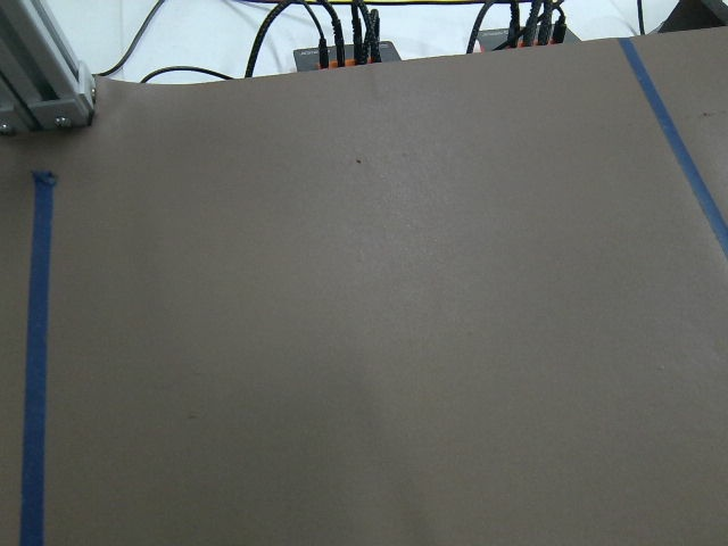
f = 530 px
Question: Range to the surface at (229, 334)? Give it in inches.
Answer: Estimated at 11.0 in.

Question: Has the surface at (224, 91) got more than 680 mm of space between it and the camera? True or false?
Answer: false

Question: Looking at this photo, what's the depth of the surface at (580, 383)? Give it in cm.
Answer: Maybe 28.2 cm.

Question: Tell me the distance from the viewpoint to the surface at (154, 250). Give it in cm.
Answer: Roughly 29.6 cm.

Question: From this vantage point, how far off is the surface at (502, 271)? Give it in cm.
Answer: That's 30.6 cm.

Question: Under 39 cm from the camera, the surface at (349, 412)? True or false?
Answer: true

